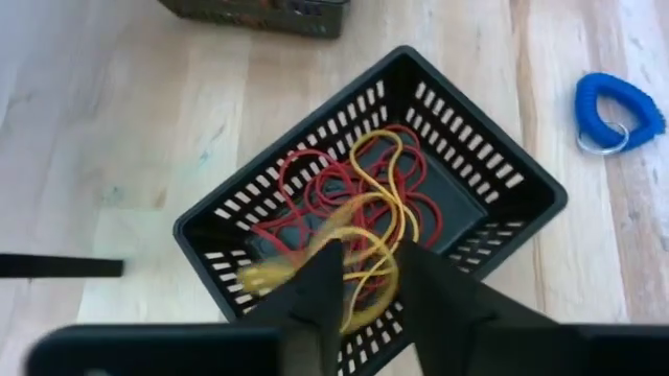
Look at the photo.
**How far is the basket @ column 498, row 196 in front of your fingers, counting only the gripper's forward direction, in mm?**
Around 91 mm forward.

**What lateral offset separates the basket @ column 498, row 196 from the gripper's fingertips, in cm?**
About 8.5 cm to the right.

